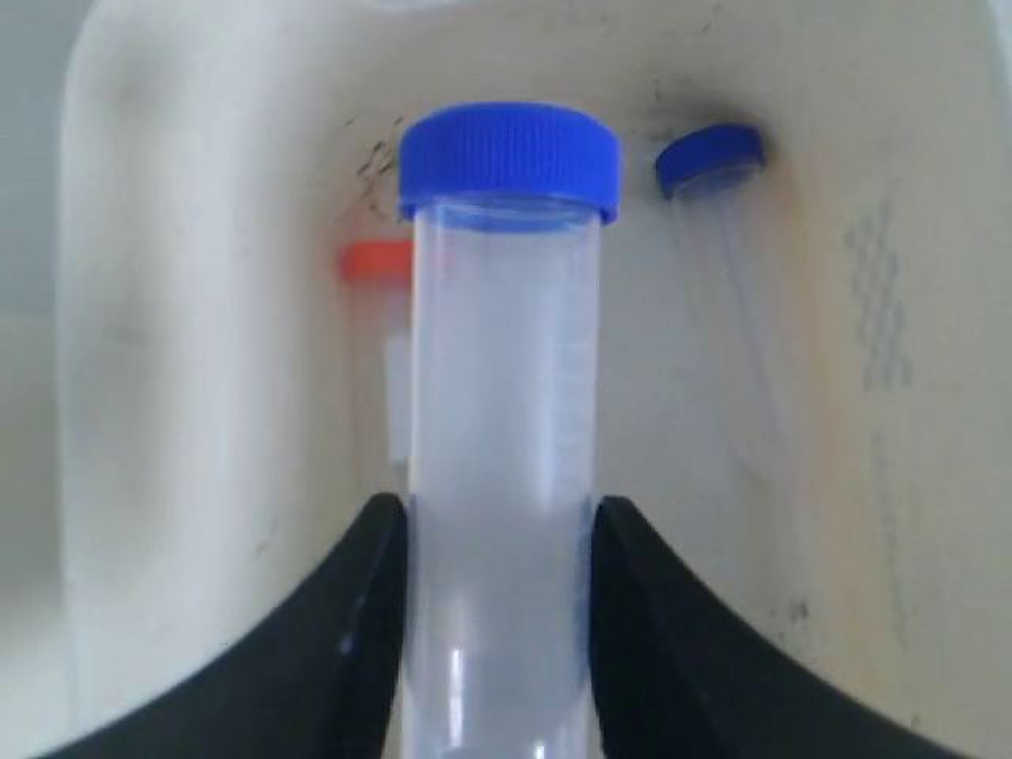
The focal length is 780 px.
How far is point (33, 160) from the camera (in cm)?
33.6
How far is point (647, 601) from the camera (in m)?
0.086
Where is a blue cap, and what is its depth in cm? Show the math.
Position in the image: (721, 146)
Endpoints: (657, 172), (759, 139)
Size in pixels = sqrt((759 - 657)^2 + (172 - 139)^2) = 107 px
Physical size: about 3.4 cm
Distance = focal length * physical size / size in pixels = 780 * 3.4 / 107 = 24.8 cm
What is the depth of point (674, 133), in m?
0.270
